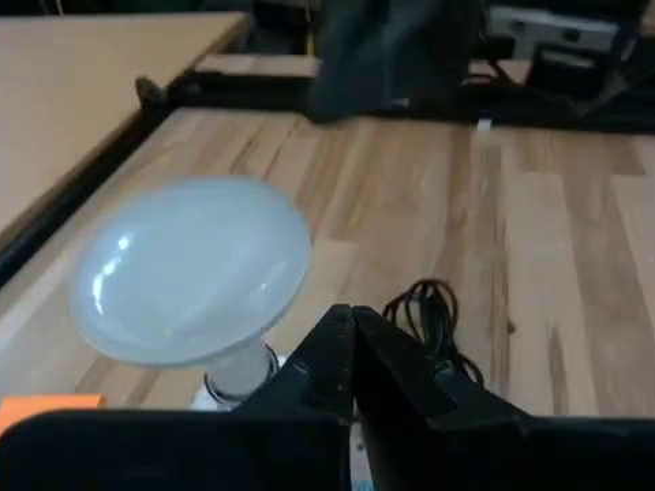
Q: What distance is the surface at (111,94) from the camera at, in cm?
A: 65.9 cm
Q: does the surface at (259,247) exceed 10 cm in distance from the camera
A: Yes
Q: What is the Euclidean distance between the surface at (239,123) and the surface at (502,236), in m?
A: 0.347 m
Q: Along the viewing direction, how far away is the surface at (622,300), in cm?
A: 33.5 cm
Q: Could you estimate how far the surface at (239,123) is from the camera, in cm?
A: 56.1 cm
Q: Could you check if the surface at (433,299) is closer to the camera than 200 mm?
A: No
